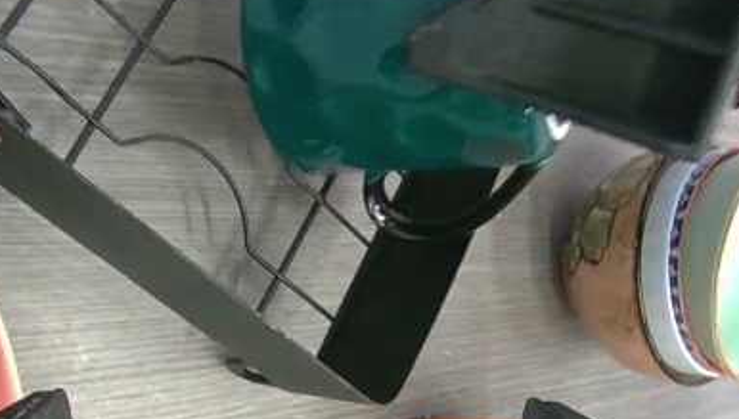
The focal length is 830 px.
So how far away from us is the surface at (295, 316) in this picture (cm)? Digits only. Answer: 34.4
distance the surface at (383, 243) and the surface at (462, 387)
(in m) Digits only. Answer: 0.119
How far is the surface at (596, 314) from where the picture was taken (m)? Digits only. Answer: 0.432
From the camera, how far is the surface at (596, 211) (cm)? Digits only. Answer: 43.8
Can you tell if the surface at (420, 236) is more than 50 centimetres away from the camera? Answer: Nope
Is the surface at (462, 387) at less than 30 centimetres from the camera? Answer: Nope
